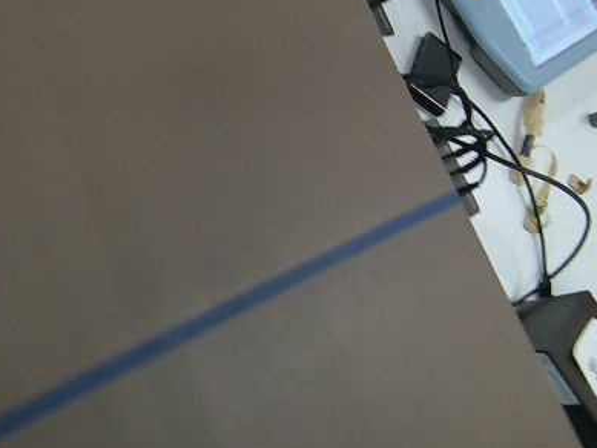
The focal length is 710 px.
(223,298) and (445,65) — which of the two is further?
(445,65)

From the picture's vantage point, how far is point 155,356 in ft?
1.205

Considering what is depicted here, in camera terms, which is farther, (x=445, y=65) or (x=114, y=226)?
(x=445, y=65)

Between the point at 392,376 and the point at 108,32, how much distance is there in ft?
0.876

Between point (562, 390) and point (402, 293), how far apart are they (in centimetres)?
20.5

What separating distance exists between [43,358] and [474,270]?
0.299 m

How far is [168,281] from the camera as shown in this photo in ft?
1.250

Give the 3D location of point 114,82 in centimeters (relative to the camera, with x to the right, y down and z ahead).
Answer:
(-10.4, -8.0, 39.2)

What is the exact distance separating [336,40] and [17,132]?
230 mm

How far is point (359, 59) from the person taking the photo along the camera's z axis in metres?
0.496

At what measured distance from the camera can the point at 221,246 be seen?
0.404 metres

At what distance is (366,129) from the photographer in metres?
0.483

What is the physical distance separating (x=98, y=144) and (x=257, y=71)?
12.0 centimetres

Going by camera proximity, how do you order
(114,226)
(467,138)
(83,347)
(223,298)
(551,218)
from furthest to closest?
1. (551,218)
2. (467,138)
3. (223,298)
4. (114,226)
5. (83,347)

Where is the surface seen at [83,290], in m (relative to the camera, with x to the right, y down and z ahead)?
(-0.110, 0.034, 0.355)

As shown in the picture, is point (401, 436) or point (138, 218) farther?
point (401, 436)

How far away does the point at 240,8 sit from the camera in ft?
1.482

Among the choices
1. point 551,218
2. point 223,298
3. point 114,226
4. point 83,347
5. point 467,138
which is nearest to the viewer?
point 83,347

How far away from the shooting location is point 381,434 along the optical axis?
1.413 ft

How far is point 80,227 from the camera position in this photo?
362 millimetres

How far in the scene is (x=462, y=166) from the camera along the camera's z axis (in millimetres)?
601

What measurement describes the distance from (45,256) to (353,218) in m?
0.198

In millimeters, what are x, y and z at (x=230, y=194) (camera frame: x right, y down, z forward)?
(-40, -18, 415)
